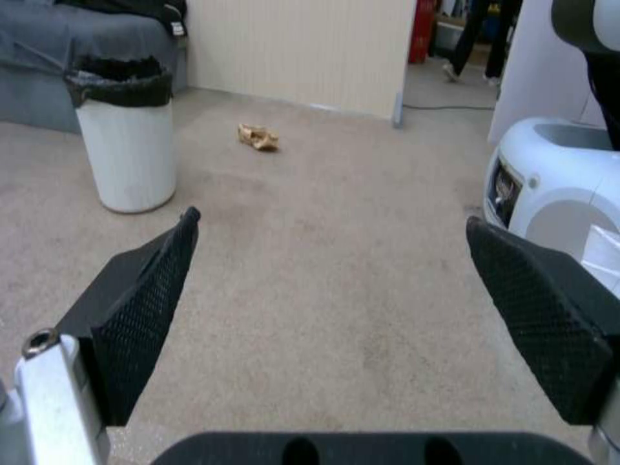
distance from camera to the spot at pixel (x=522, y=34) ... 141.1cm.
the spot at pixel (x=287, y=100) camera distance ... 178.4cm.
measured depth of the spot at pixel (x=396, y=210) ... 96.8cm.
